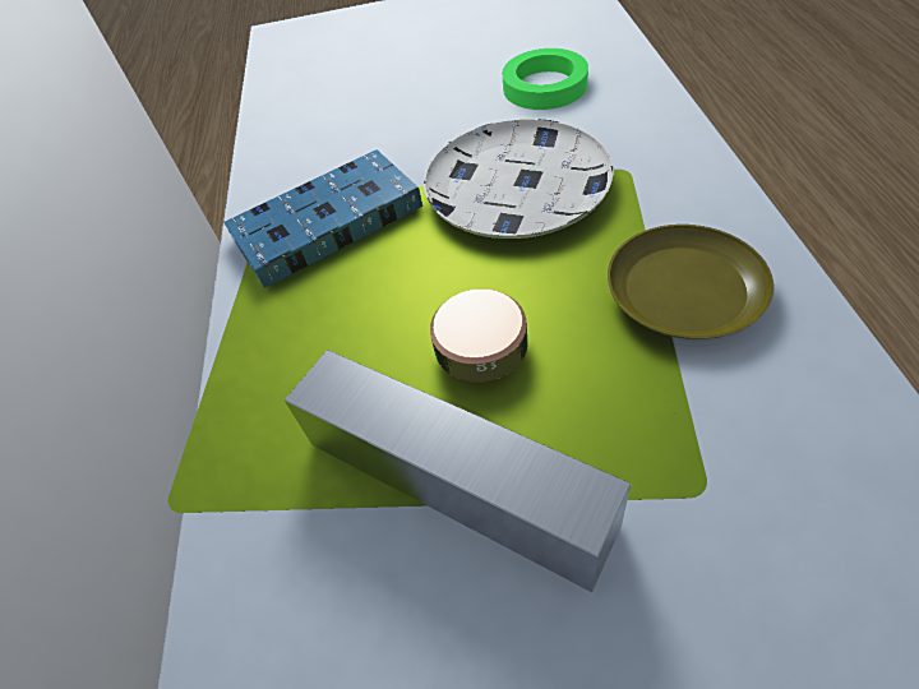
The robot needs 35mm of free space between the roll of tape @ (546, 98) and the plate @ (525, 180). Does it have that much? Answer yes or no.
yes
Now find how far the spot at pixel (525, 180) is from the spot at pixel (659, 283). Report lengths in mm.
211mm
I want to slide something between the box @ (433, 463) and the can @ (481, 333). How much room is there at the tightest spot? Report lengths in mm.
57mm
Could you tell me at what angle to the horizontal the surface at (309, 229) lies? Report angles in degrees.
0°
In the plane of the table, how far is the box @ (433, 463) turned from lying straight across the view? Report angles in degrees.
31°
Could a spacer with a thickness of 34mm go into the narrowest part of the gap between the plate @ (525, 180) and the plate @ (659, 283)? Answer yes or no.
yes
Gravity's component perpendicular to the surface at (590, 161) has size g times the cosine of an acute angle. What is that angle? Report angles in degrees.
25°
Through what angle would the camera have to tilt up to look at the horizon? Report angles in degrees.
51°
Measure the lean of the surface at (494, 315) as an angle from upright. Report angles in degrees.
90°
